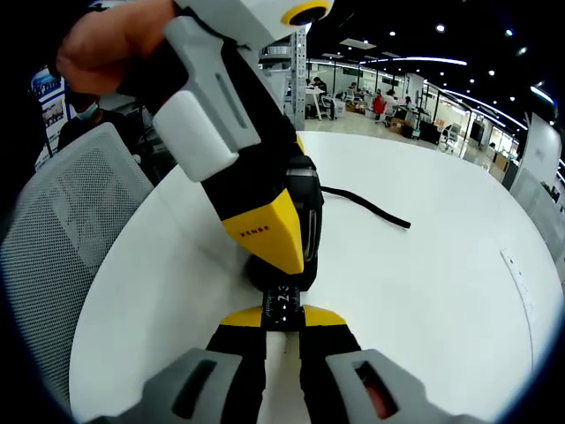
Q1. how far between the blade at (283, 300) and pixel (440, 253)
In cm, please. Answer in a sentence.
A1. Going straight from the blade at (283, 300) to pixel (440, 253) covers 18.8 centimetres.

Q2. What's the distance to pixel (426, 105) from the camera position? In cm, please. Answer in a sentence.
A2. The distance from the camera to pixel (426, 105) comes out to 339.9 centimetres.

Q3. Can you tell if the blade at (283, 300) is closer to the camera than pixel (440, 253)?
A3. yes

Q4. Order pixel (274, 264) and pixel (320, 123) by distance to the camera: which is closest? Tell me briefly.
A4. Depth-wise, of pixel (274, 264) and pixel (320, 123), the nearer is pixel (274, 264).

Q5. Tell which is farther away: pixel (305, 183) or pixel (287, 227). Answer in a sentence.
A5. Between pixel (305, 183) and pixel (287, 227), the greater distance from the camera belongs to pixel (305, 183).

